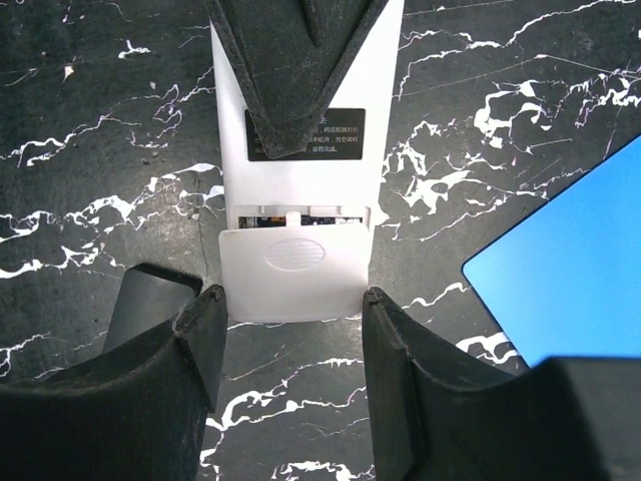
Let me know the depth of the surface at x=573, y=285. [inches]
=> 10.2
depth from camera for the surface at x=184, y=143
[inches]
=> 9.1
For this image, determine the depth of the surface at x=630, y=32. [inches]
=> 9.7
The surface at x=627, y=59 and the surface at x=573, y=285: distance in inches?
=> 5.2
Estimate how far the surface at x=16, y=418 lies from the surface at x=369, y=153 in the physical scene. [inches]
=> 4.6
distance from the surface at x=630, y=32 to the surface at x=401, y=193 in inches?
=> 6.3
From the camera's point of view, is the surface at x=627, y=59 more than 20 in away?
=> nope
